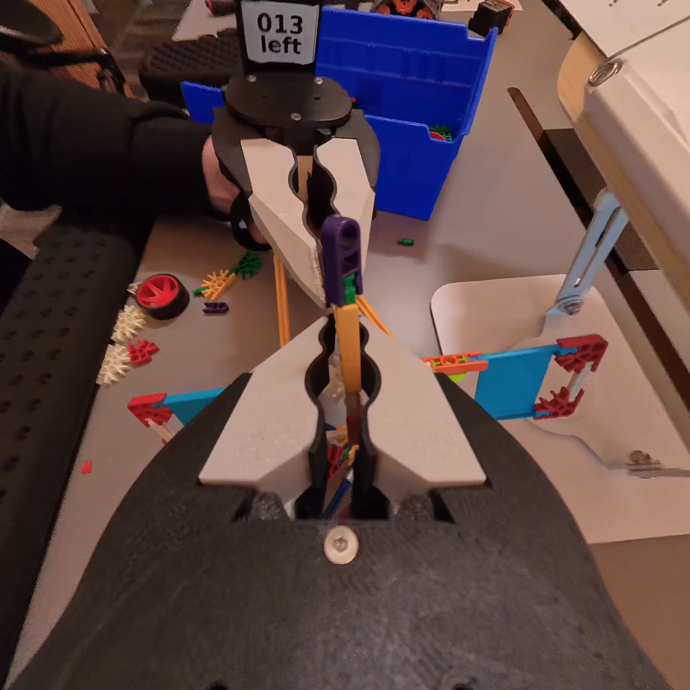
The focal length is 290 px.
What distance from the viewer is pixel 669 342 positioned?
0.268 meters

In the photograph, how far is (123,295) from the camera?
0.290 m

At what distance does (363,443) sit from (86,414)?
0.937ft

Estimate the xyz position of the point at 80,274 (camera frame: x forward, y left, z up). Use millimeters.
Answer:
(283, 259, 69)

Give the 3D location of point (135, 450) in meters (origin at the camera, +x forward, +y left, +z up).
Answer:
(0.234, 0.169, -0.085)

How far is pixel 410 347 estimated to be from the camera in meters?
0.271

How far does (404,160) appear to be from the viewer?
27.9 cm

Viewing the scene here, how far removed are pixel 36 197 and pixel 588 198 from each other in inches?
24.45

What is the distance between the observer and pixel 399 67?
36.7 cm

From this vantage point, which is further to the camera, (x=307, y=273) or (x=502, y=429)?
(x=307, y=273)

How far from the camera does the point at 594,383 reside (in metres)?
0.242

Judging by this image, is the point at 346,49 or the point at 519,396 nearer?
the point at 519,396

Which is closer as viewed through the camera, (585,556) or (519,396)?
(585,556)

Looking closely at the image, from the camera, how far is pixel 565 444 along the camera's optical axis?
228 mm

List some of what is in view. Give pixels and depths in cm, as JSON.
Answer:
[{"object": "blue bin", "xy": [403, 123], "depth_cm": 24.9}, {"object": "red wheel", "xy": [162, 294], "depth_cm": 28.8}, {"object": "black perforated mat", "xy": [49, 336], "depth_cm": 25.4}, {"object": "purple connector", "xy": [341, 257], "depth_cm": 9.3}]

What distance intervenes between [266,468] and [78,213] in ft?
1.356

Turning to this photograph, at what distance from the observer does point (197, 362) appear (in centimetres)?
26.6

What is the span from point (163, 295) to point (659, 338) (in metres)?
0.476
